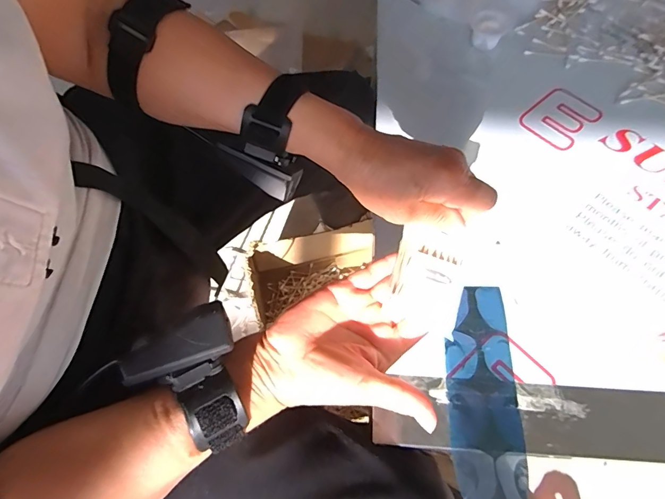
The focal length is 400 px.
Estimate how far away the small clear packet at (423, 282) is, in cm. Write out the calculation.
Edge pixels: (445, 231), (423, 331)
Real size ≈ 7.9 cm
Size in the image = √((445 − 423)² + (331 − 231)²) = 102 px
Depth = focal length × real size ÷ size in the image = 400 × 7.9 ÷ 102 = 31.0 cm
